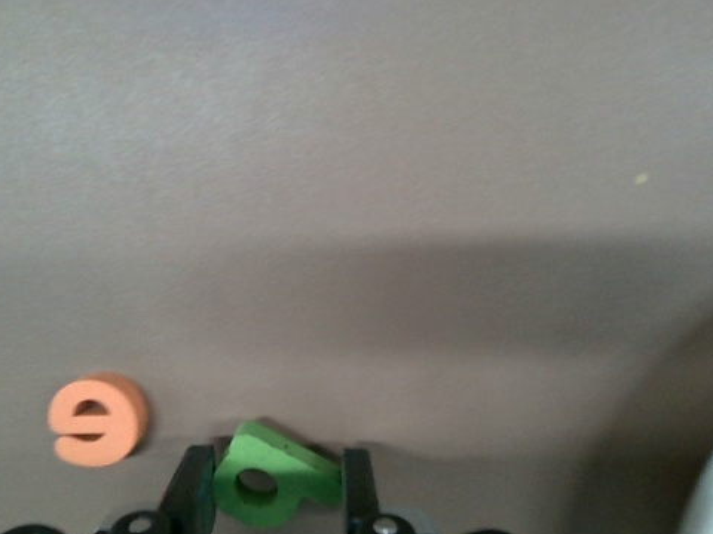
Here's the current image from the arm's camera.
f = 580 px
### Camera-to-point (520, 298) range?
0.156 metres

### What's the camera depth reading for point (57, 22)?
0.147 metres

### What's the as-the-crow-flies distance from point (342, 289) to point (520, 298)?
0.047 metres

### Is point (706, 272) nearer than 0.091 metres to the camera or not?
no

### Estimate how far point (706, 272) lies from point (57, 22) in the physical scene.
0.183 metres

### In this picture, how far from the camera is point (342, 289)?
0.156 metres

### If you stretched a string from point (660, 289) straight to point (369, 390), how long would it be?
0.081 metres

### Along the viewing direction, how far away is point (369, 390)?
0.159 metres

